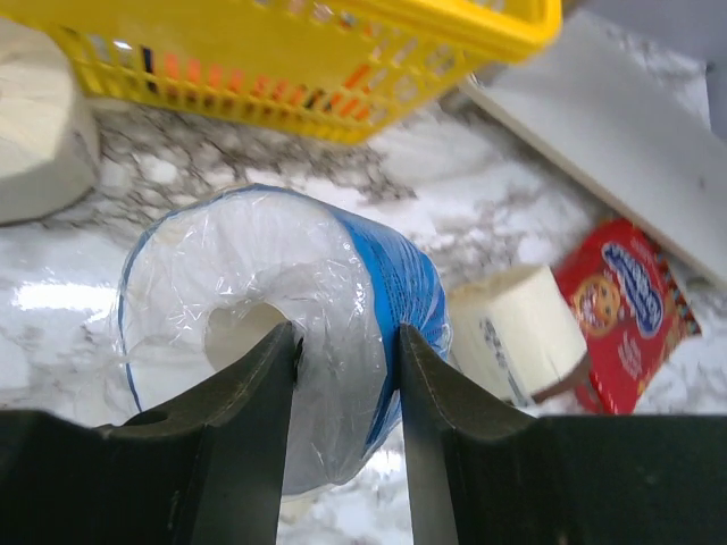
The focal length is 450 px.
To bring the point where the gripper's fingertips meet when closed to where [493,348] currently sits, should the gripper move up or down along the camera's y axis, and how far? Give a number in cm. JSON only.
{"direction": "down", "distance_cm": 4.5}

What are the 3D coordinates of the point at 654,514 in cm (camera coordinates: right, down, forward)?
(1.9, 1.6, 2.9)

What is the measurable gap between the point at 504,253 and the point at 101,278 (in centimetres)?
41.5

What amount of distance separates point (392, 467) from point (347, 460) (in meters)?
0.325

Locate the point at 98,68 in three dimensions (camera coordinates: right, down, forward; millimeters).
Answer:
(-196, -153, 321)

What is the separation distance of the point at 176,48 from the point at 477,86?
298mm

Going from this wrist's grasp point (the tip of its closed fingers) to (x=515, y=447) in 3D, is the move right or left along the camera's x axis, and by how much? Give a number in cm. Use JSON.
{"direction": "right", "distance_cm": 2.0}

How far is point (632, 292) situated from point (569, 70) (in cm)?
26.9

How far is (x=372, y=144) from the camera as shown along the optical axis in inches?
18.75

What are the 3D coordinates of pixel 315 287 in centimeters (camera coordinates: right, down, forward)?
(-1.5, 0.3, 13.1)

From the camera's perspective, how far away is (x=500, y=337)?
396mm

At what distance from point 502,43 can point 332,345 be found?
8.39 inches

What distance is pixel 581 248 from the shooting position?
1.758 ft

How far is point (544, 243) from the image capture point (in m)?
0.552

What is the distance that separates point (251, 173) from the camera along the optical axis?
0.421 m

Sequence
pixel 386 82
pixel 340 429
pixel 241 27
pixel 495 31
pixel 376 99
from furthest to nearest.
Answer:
pixel 376 99, pixel 386 82, pixel 241 27, pixel 495 31, pixel 340 429

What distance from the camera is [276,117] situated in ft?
1.308

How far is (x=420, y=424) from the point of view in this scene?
0.083 m

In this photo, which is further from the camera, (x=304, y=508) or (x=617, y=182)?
(x=617, y=182)

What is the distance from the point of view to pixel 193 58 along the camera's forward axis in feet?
0.995

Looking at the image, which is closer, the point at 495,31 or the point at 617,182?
the point at 495,31

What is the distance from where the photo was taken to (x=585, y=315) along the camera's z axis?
47.5cm

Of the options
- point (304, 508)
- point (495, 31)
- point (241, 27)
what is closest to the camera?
point (495, 31)

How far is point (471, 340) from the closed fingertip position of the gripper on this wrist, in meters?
0.291

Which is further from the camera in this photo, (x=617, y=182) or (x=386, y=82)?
(x=617, y=182)

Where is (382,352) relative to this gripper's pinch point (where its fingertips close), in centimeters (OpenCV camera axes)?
(1.1, 0.4, -1.5)

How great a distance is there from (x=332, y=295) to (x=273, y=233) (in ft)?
0.086
